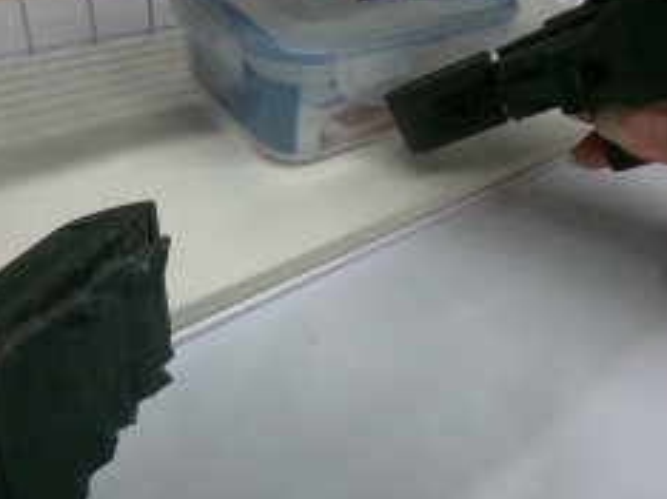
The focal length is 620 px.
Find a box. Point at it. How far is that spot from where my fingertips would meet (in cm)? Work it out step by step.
Where the fingertips would meet: pixel (457, 249), depth: about 11.4 cm
Box: pixel (334, 24), depth: about 21.6 cm
Forward = object depth - fingertip depth = 21.6 - 11.4 = 10.2 cm
Right of the fingertips: about -3.4 cm
Down from the fingertips: about -7.2 cm
Straight-line distance = sqrt(forward^2 + right^2 + down^2) = sqrt(10.2^2 + (-3.4)^2 + (-7.2)^2) = 12.9 cm
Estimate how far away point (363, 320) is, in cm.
20.2
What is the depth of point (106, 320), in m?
0.075
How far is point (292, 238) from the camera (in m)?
0.207
